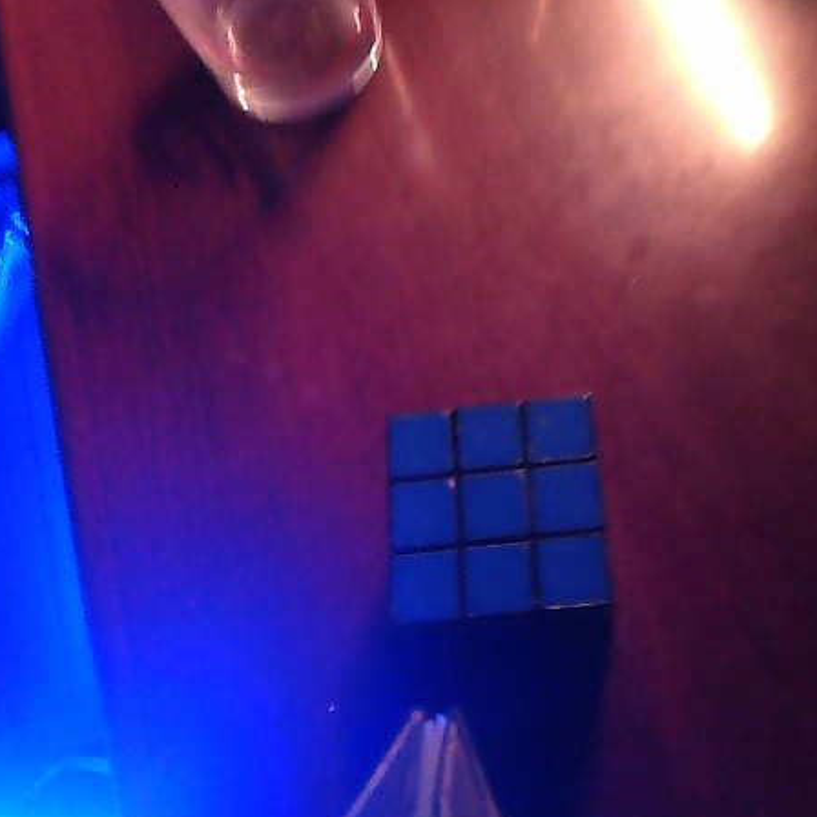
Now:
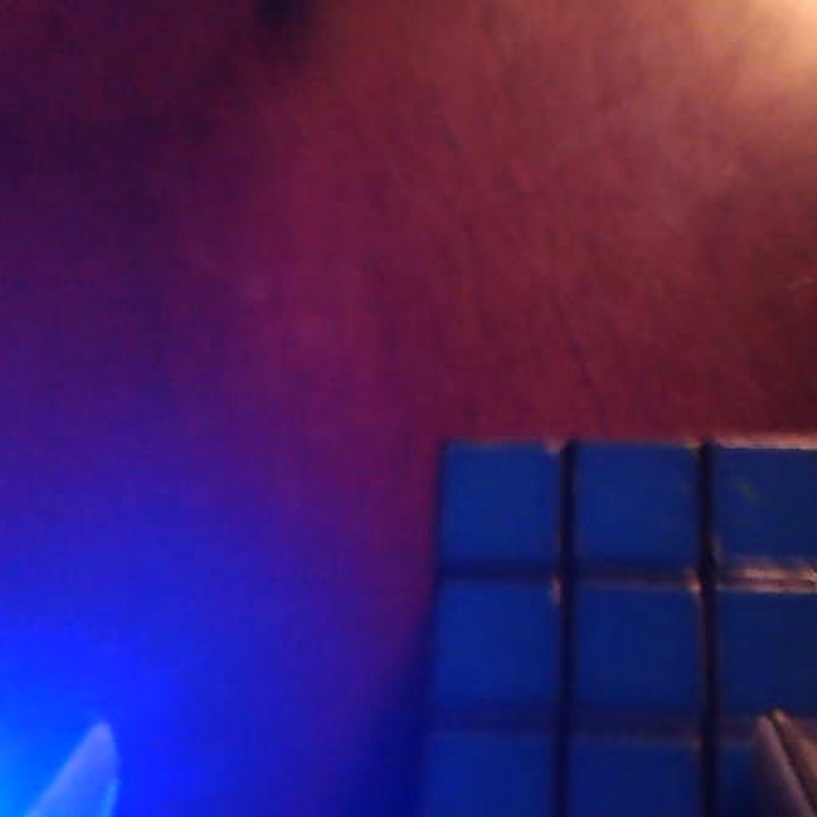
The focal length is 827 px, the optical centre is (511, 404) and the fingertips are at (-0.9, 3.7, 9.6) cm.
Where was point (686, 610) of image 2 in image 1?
[517, 481]
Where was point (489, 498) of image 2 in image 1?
[414, 442]
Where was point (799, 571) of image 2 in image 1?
[570, 456]
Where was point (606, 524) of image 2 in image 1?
[475, 447]
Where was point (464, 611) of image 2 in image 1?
[405, 499]
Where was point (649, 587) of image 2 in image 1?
[499, 473]
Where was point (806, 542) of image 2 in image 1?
[574, 441]
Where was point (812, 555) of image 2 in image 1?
[577, 447]
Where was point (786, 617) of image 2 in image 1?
[566, 477]
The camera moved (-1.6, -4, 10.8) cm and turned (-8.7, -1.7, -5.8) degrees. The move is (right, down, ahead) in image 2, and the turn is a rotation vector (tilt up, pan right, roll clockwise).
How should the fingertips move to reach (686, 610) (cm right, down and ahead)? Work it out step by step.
In image 1: (517, 481)
Lens distortion: small
Without the rotation = (517, 481) rotated by (8.7, 1.7, 5.8) degrees = (540, 357)
Parallax in y = 357 - 610 = -253 px
Pixels from centre = 357 - 404 = -47 px
Depth = (focal length × move down - pixels from centre × move ahead) / parallax = (827 × (-4) - (-47) × 10.8) / (-253) = (-3308 - (-507.6)) / (-253) = -2800.4 / (-253) = 11.1 cm
Right of the camera = (x - centre x) × depth / focal length = (686 - 511) × 11.1 / 827 = 2.3 cm
Down from the camera = (y - centre y) × depth / focal length = (610 - 404) × 11.1 / 827 = 2.8 cm
Offset = (right, down, depth) - fingertips = (2.3, 2.8, 11.1) - (-0.9, 3.7, 9.6) = (3.2, -0.9, 1.5) cm
Is that point where the fingertips would close? no
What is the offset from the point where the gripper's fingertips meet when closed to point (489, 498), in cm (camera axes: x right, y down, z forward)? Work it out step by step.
In image 1: (414, 442)
Lens distortion: small
Without the rotation = (414, 442) rotated by (8.7, 1.7, 5.8) degrees = (441, 308)
Parallax in y = 308 - 498 = -190 px
Pixels from centre = 308 - 404 = -96 px
Depth = (focal length × move down - pixels from centre × move ahead) / parallax = (827 × (-4) - (-96) × 10.8) / (-190) = (-3308 - (-1036.8)) / (-190) = -2271.2 / (-190) = 12.0 cm
Right of the camera = (x - centre x) × depth / focal length = (489 - 511) × 12.0 / 827 = -0.3 cm
Down from the camera = (y - centre y) × depth / focal length = (498 - 404) × 12.0 / 827 = 1.4 cm
Offset = (right, down, depth) - fingertips = (-0.3, 1.4, 12.0) - (-0.9, 3.7, 9.6) = (0.6, -2.3, 2.4) cm
Is that point where the fingertips would close? no
